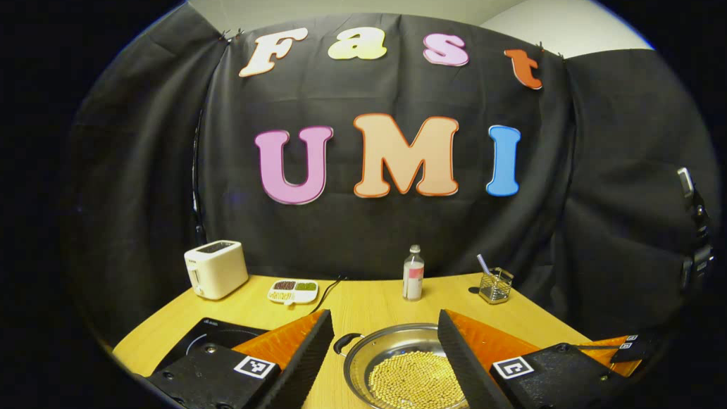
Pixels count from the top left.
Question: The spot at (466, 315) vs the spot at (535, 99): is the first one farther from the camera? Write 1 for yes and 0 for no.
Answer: 0

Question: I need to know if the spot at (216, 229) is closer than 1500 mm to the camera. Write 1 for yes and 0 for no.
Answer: 1

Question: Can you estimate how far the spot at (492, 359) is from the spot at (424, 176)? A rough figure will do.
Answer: 669 mm.

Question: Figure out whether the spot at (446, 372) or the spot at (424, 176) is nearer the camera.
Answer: The spot at (446, 372).

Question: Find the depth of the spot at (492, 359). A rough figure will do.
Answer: 68 mm.

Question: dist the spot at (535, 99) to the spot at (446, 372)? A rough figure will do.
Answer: 1038 mm.

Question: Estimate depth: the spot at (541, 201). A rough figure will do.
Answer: 648 mm.

